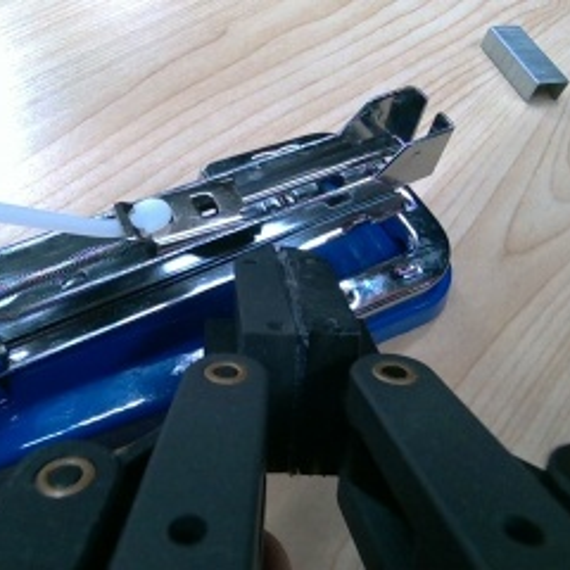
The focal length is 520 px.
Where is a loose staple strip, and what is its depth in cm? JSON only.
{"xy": [526, 62], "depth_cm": 18.4}
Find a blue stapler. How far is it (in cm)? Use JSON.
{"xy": [115, 345], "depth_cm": 10.1}
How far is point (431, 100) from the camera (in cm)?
18.0
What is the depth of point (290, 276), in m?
0.088
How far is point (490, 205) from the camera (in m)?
0.152
